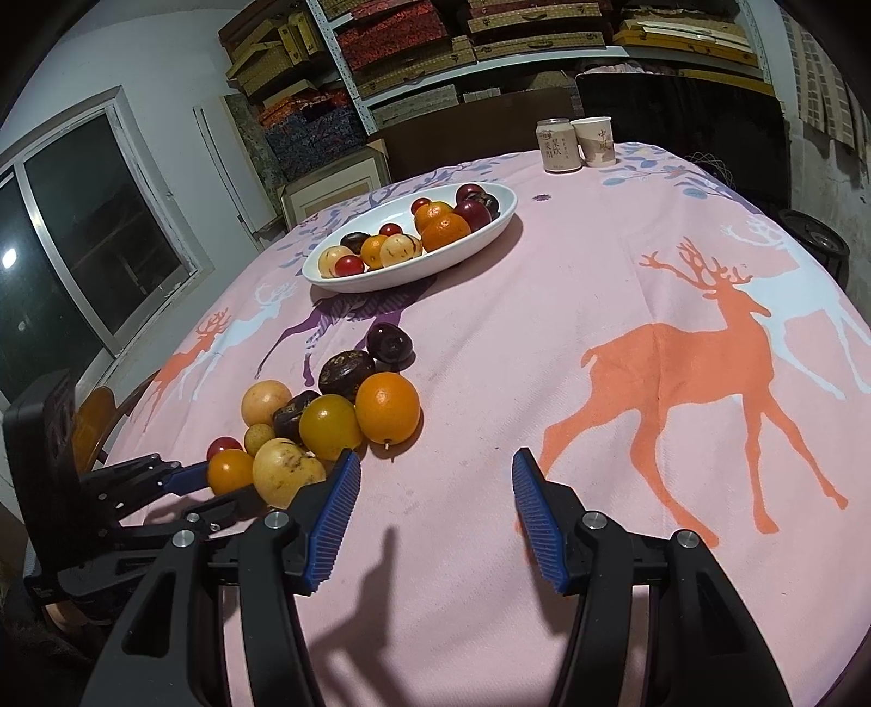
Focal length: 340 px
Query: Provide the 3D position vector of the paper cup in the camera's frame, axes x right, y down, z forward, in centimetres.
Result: 24.6, -37.3, 38.7
